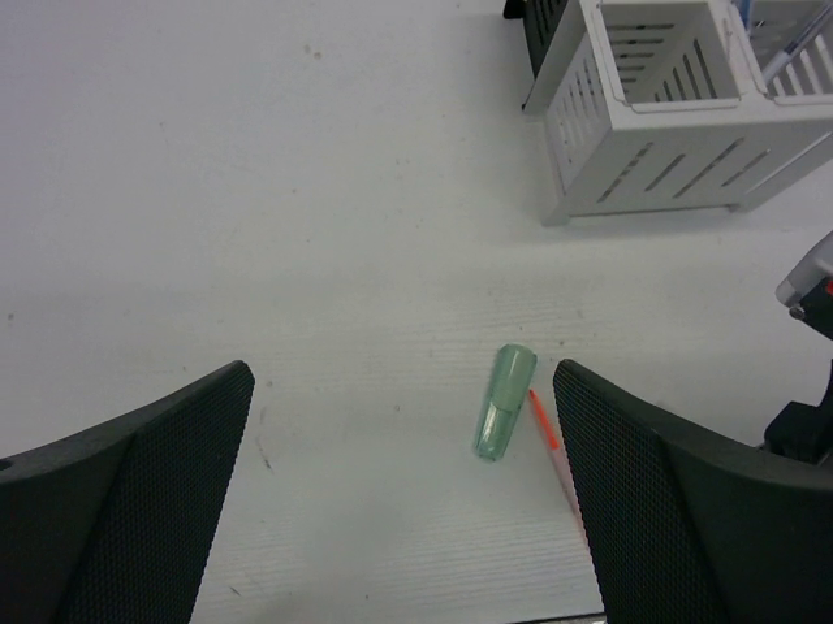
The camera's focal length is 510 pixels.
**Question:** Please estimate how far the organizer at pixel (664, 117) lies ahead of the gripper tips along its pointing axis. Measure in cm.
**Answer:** 20.2 centimeters

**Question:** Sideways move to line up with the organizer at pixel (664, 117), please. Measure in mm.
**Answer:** Right: 150 millimeters

